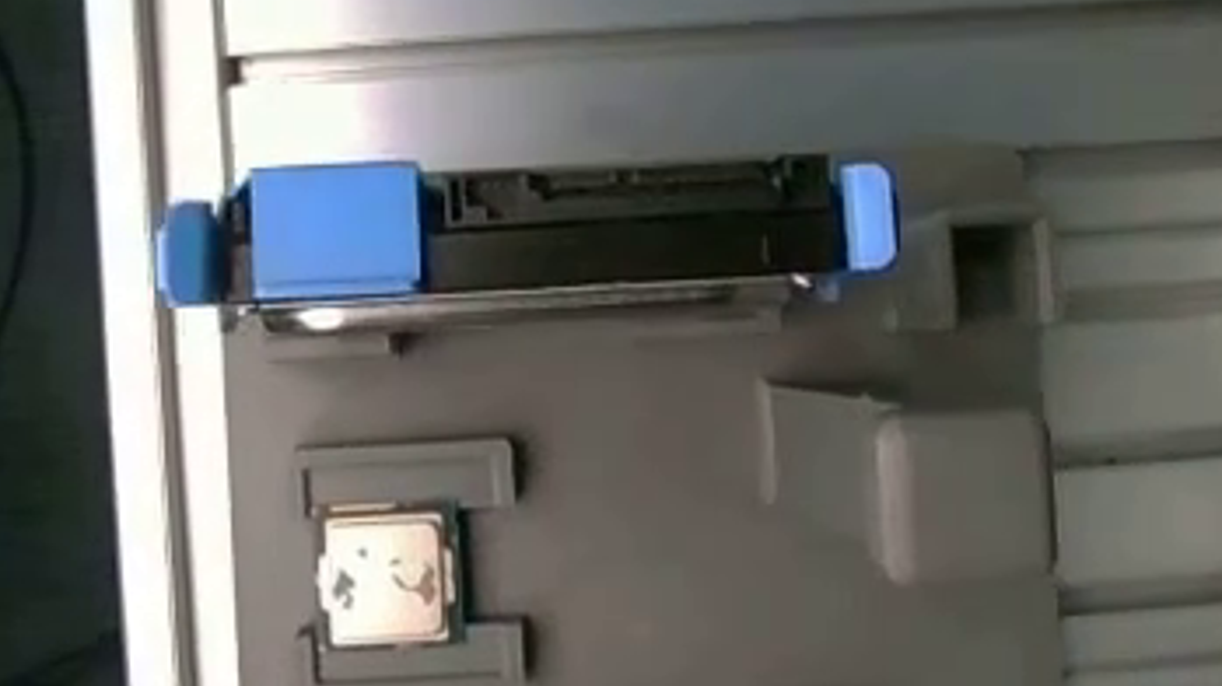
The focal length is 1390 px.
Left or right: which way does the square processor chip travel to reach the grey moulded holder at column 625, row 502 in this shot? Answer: Right
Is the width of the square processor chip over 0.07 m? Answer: No
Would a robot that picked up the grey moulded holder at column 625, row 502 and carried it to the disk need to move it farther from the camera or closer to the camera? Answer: Closer
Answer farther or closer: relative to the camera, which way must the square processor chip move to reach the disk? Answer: Closer
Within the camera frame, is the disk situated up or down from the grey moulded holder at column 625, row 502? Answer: Up
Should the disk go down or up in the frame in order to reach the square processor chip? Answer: Down
